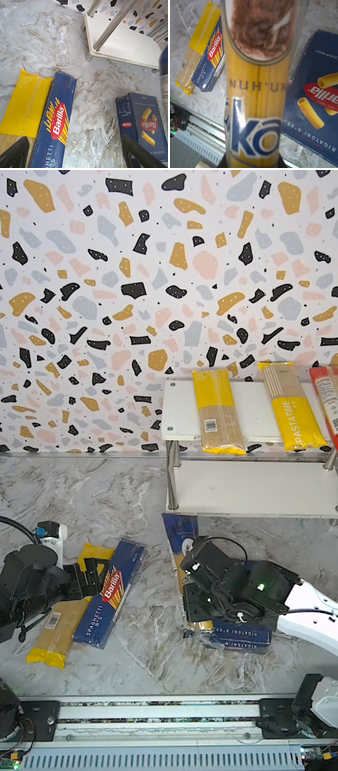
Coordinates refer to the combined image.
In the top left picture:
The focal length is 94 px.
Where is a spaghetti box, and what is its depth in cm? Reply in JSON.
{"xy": [57, 120], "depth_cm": 23.6}
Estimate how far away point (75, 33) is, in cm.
41.8
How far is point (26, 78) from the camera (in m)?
0.254
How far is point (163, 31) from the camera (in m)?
0.627
